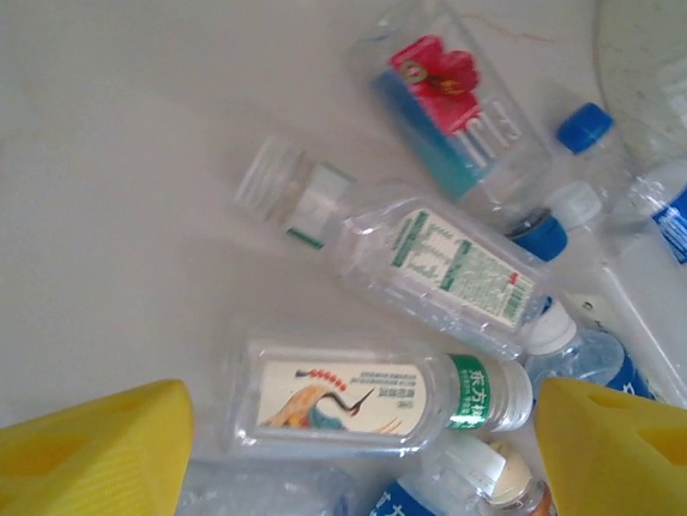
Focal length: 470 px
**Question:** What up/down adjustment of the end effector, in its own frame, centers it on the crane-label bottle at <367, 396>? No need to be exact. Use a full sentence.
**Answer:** The gripper's vertical error to the crane-label bottle at <367, 396>, expressed in its own frame, is 85 mm down.

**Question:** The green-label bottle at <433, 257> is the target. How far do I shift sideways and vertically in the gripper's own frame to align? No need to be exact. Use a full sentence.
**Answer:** Aligning the claw with the green-label bottle at <433, 257> in the gripper frame takes 34 mm right and 37 mm down.

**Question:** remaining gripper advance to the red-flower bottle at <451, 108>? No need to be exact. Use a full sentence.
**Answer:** Measured along the approach axis, the fingertips are short of the red-flower bottle at <451, 108> by 172 mm.

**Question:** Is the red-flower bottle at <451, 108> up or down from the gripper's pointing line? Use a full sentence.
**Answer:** In the gripper's own frame, the vertical direction toward the red-flower bottle at <451, 108> is up.

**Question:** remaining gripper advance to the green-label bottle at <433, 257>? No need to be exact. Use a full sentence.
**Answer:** Measured along the approach axis, the fingertips are short of the green-label bottle at <433, 257> by 125 mm.

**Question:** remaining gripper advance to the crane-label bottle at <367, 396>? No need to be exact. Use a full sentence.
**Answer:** Measured along the approach axis, the fingertips are short of the crane-label bottle at <367, 396> by 86 mm.

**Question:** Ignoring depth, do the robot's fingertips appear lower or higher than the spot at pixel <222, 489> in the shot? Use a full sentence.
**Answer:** The robot's fingertips are higher in the shot.

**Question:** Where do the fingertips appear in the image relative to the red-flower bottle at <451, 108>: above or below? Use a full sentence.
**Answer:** The fingertips appear below the red-flower bottle at <451, 108> in the image.

